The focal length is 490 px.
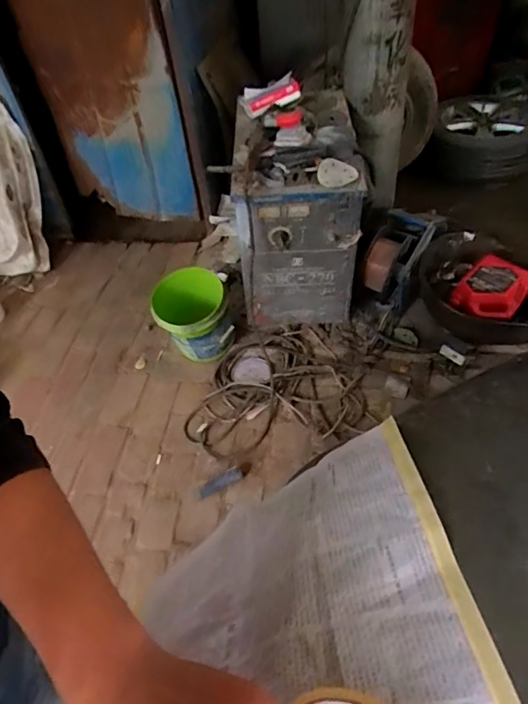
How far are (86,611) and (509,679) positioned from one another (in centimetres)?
25.7

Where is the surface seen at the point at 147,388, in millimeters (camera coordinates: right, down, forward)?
(-419, 131, 1775)

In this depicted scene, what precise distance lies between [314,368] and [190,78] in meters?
1.303

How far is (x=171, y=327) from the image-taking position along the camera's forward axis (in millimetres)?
1619

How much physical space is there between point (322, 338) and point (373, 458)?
1333mm

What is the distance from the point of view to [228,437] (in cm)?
157.5

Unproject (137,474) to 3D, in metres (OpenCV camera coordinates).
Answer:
(-0.395, 0.382, 1.538)

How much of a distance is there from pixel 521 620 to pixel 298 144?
1.269 metres

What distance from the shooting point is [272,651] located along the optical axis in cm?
34.4

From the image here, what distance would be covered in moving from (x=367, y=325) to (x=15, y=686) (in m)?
1.563

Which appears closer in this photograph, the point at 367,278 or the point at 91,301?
the point at 367,278

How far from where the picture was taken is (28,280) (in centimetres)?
216.5

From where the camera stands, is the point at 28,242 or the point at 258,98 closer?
the point at 258,98

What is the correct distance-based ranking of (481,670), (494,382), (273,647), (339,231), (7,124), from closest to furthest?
(481,670) → (273,647) → (494,382) → (339,231) → (7,124)

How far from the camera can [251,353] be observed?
179.9 cm

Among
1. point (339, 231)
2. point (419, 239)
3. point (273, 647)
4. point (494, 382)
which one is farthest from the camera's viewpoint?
point (419, 239)

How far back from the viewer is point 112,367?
187.6 centimetres

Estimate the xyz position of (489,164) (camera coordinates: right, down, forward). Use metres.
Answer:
(0.968, -0.807, 2.117)

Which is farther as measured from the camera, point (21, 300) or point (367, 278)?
point (21, 300)

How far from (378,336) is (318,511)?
138.3cm

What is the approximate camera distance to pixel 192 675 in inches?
11.02

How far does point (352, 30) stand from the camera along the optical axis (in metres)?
1.744

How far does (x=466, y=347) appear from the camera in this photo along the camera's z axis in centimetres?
159.8
